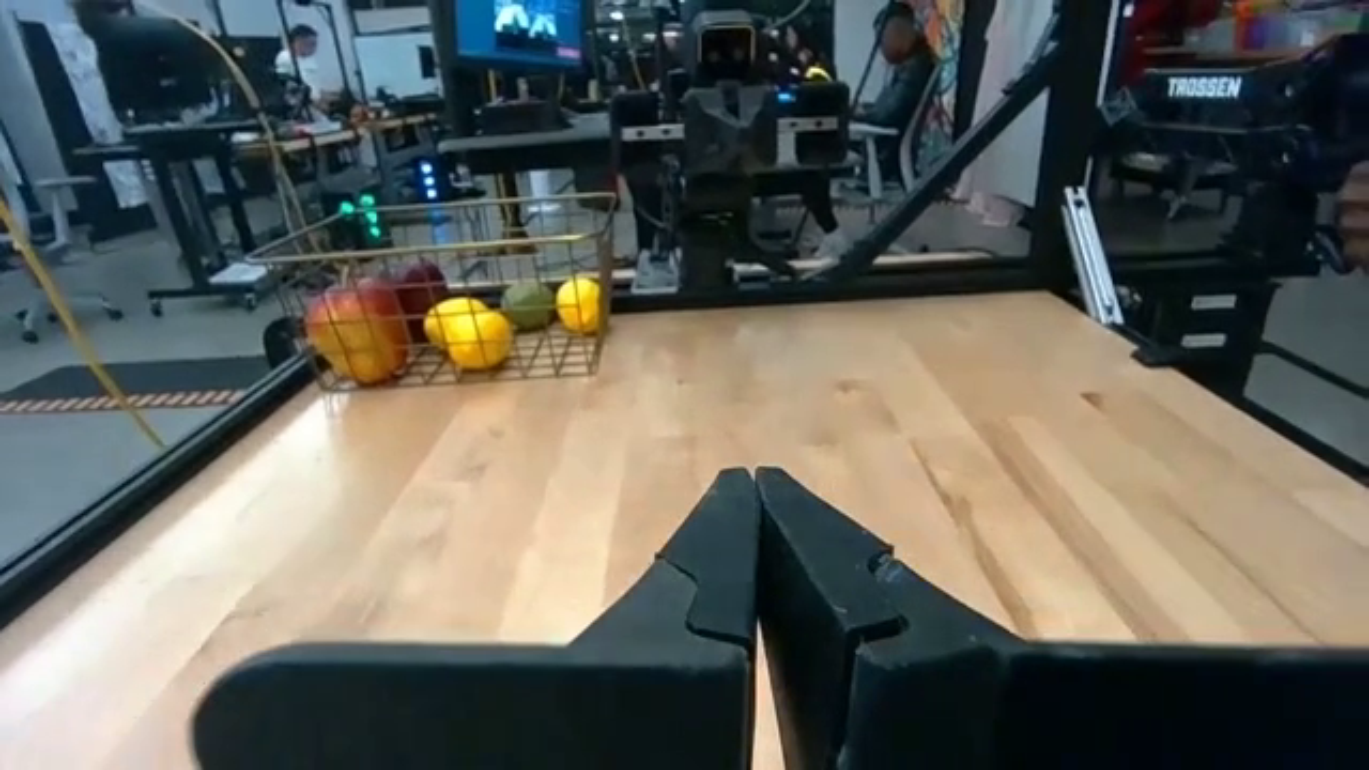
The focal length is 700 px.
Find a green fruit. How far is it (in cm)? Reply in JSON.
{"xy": [529, 300], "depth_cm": 69.9}
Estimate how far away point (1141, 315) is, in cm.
75.4
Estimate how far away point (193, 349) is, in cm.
360.8
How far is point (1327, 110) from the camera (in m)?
0.666
